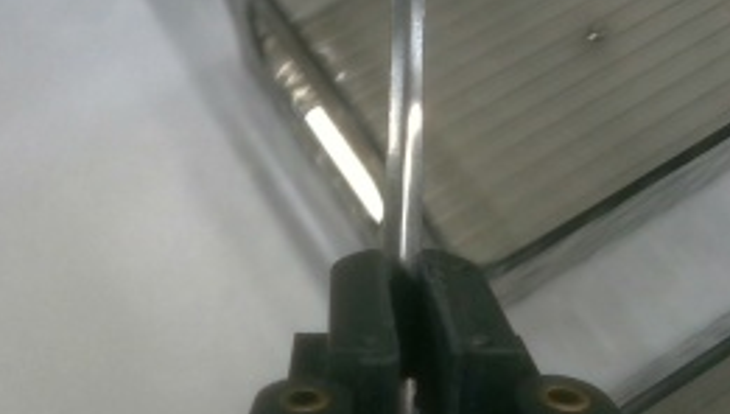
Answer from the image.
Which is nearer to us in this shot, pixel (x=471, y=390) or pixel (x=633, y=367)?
Pixel (x=471, y=390)

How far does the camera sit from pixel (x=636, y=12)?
26.5 centimeters

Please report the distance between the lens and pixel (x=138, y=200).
23.1 centimeters

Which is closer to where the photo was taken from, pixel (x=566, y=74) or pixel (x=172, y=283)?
Pixel (x=172, y=283)

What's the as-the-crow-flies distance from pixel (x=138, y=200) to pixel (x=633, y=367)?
18.8 centimeters

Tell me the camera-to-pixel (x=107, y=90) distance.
25.3 centimeters

